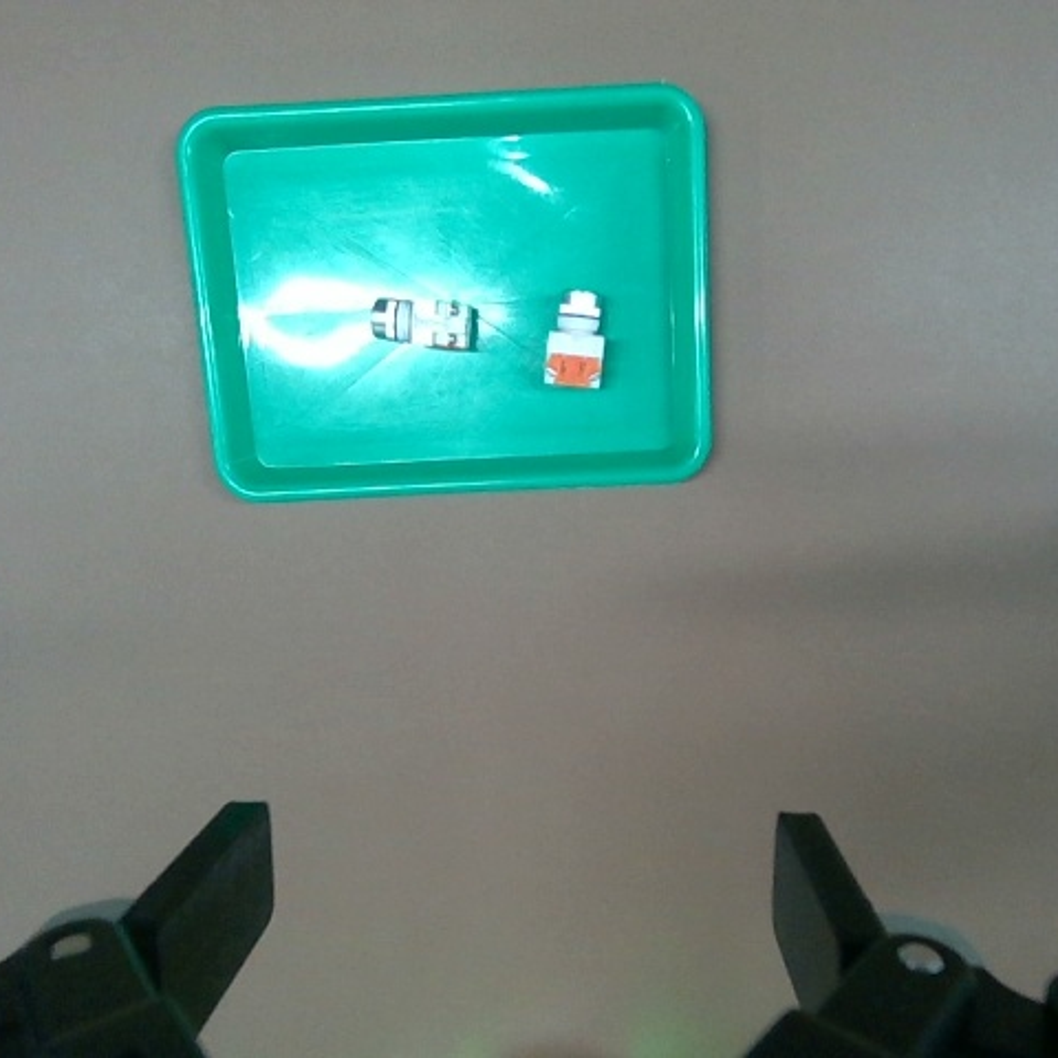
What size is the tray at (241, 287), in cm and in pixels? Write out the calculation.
Actual span ≈ 33.4 cm
Edges: (199, 309), (705, 280)
Span in the image = sqrt((705 - 199)^2 + (309 - 280)^2) = 507 px
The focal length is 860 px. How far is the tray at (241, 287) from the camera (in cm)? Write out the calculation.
Distance from the camera = focal length * actual span / span in the image = 860 * 33.4 / 507 = 56.7 cm
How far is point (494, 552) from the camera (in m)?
0.613
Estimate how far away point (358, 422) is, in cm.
59.6
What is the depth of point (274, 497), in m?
0.586
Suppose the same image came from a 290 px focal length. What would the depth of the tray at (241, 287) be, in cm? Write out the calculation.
Distance from the camera = focal length * actual span / span in the image = 290 * 33.4 / 507 = 19.1 cm
